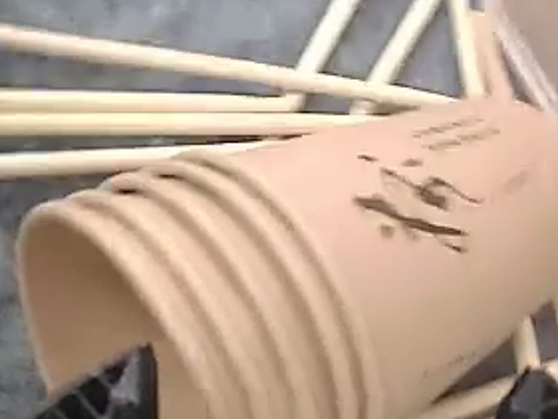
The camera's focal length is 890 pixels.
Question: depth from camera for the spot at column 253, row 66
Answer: 0.25 metres

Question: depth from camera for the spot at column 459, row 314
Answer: 0.18 metres

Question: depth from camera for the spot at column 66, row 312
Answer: 0.19 metres

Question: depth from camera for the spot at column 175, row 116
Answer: 0.24 metres

